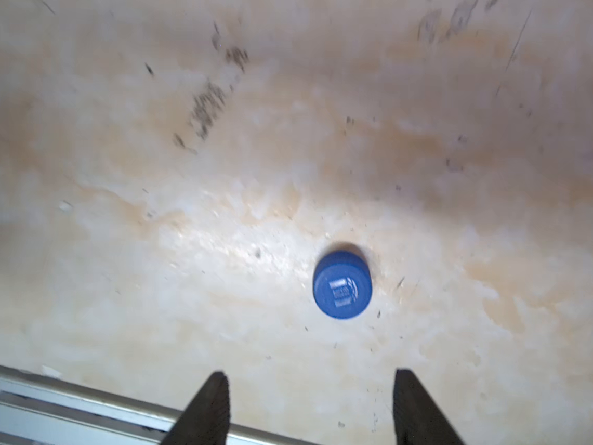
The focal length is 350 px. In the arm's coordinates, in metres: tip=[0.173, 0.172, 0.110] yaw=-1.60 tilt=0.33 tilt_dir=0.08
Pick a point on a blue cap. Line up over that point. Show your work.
Blue cap: at (341, 292)
Where the gripper would land: (320, 278)
Gap right in the image ≈ 0.011 m
Gap up in the image ≈ -0.007 m
Image right, in the arm's axes = (cos(yaw), sin(yaw)) = (cos(-1.60), sin(-1.60)) = (-0.029, -1.000)
Image up, in the arm's axes = (-sin(yaw), cos(yaw)) = (1.000, -0.029)
Move = gap right * image right + gap up * image up = 0.011 * (-0.029, -1.000) + (-0.007) * (1.000, -0.029) = (-0.007, -0.011) m
New position = tip + move = (0.173, 0.172) + (-0.007, -0.011) = (0.166, 0.161) m
Length of the move = sqrt((-0.007)^2 + (-0.011)^2) = 0.013 m
Lined up before moving (within 0.02 m)? 0.013 < 0.02, so yes
